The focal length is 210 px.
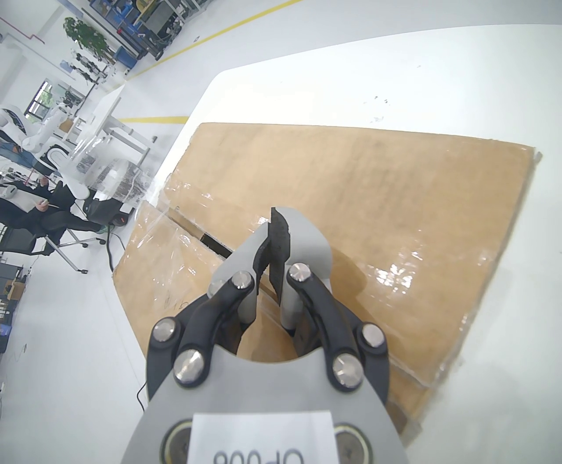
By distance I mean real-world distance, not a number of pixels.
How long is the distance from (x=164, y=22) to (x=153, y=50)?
0.611 metres

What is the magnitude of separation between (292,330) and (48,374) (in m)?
3.252

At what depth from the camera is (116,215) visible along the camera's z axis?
2.034m

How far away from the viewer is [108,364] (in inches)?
57.69

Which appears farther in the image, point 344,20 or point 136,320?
point 344,20

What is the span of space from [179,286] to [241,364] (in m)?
0.142

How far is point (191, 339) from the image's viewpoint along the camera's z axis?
6.5cm

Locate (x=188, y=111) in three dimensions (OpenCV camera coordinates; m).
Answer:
(-0.932, -1.274, 2.302)

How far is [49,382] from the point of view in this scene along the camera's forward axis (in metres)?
1.848

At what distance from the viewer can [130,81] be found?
466.2 cm

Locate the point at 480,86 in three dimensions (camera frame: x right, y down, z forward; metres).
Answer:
(0.277, -0.184, 0.245)

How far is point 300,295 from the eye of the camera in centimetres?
8.3

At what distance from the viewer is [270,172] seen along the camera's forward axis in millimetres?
174

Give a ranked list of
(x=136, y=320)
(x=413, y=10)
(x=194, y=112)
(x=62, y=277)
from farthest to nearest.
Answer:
(x=62, y=277) → (x=413, y=10) → (x=194, y=112) → (x=136, y=320)

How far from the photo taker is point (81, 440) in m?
1.353

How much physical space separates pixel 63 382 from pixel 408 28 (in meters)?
3.695

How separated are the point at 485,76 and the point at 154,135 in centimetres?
305.9

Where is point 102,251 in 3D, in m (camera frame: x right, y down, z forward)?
(-1.749, 0.268, 2.126)

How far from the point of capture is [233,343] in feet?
0.272

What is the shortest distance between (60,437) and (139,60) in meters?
6.831

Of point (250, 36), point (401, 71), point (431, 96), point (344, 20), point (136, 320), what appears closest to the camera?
point (136, 320)

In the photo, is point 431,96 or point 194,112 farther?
point 194,112

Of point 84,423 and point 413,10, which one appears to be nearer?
point 413,10
